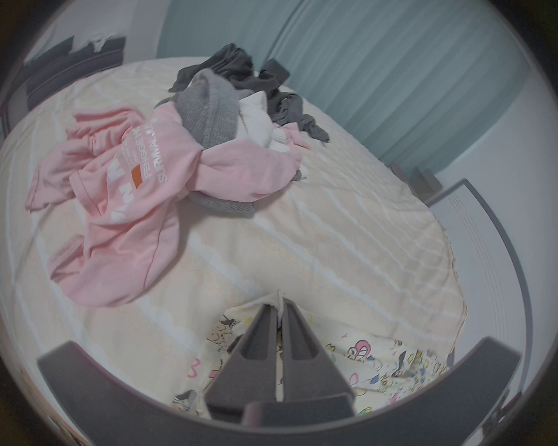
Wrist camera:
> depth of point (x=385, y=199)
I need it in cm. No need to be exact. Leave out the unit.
47
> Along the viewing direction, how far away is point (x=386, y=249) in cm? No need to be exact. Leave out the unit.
31
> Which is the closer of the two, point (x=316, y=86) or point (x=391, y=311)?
point (x=391, y=311)
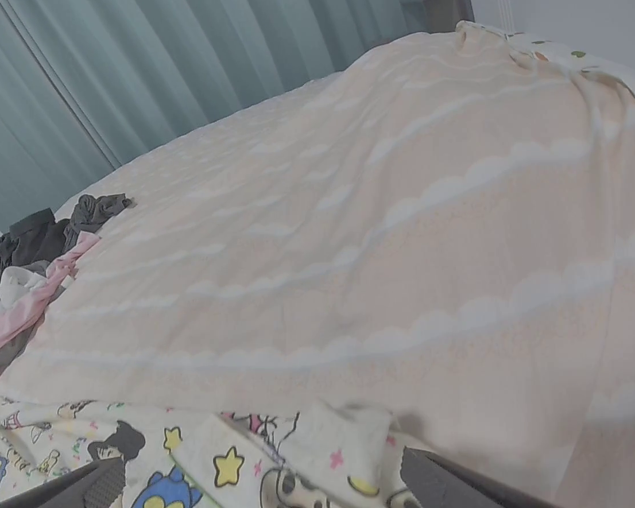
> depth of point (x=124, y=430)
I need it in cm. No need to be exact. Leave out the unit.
17
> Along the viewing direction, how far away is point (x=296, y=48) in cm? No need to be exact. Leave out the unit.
114
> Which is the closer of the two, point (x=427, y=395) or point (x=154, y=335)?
point (x=427, y=395)
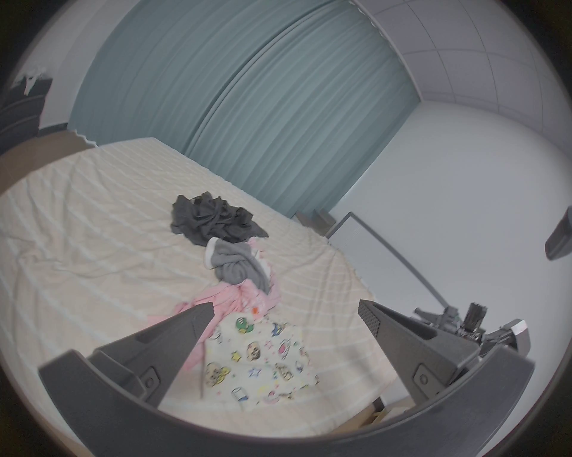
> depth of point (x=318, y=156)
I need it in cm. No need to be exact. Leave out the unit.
152
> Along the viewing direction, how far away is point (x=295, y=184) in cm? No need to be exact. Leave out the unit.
164
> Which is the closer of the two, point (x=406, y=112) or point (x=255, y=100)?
point (x=255, y=100)
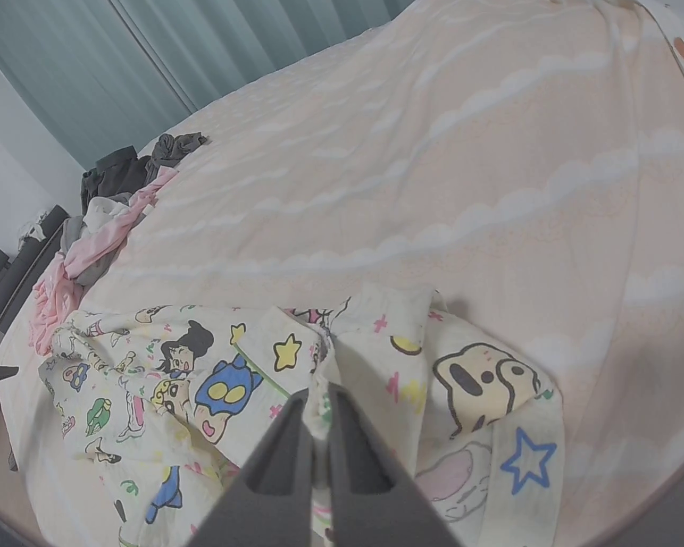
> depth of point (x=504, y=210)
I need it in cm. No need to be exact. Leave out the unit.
14
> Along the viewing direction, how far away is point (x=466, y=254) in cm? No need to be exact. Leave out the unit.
15
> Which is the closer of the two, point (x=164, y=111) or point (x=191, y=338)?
point (x=191, y=338)
